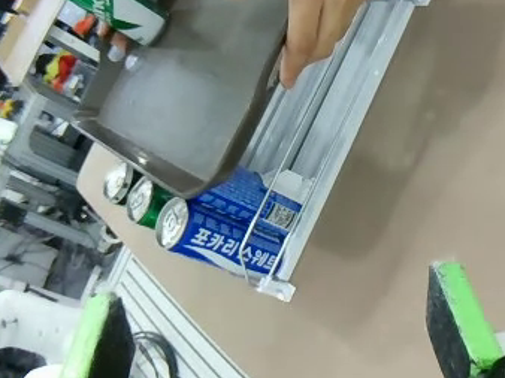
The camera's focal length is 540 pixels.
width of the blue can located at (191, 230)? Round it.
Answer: Edge to edge, the blue can located at (191, 230) spans 5 cm.
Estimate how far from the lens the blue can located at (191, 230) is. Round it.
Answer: From where the picture was taken, the blue can located at (191, 230) is about 49 cm away.
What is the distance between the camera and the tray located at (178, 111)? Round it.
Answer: The photo places the tray located at (178, 111) at a depth of 55 cm.
